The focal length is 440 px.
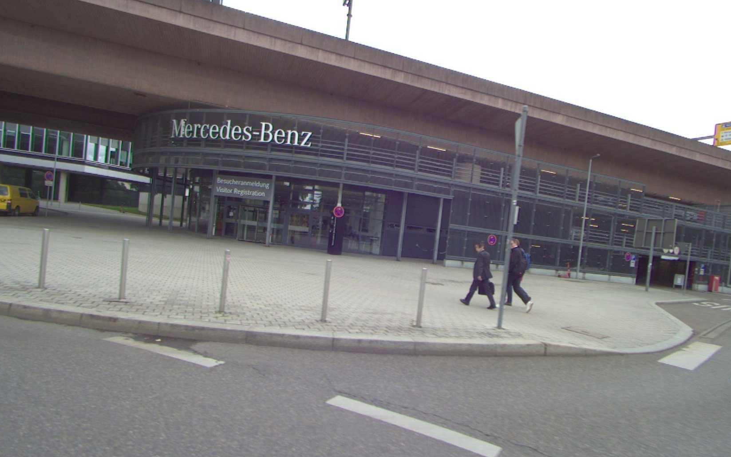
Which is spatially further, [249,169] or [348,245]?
[348,245]

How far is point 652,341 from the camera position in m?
8.97

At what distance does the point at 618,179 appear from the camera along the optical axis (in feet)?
100

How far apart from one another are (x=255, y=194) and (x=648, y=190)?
34687 mm

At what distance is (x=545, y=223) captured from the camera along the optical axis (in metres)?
31.9

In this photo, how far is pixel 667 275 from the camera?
43763 millimetres

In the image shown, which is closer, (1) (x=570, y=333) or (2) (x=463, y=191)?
(1) (x=570, y=333)

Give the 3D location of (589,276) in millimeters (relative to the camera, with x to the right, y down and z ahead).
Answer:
(15779, 3269, 29954)

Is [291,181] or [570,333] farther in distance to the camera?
[291,181]

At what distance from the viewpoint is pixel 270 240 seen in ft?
84.9

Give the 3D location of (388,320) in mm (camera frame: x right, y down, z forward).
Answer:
(402, 1514, 7459)

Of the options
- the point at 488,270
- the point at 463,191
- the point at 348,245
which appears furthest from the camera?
the point at 348,245

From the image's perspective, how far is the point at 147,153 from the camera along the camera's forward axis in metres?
28.9

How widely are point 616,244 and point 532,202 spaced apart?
8057mm

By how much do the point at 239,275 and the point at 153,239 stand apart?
12882mm

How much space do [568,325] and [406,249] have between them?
19.9 m

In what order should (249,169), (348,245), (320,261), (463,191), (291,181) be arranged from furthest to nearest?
1. (348,245)
2. (291,181)
3. (463,191)
4. (249,169)
5. (320,261)

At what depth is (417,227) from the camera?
2984 centimetres

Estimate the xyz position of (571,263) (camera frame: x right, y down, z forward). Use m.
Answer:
(14.17, 2.31, 29.32)

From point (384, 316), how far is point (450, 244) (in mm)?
18846

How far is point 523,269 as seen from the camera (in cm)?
1052

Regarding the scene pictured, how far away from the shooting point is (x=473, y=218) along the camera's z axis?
87.4 feet

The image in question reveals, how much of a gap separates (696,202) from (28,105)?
5988 cm
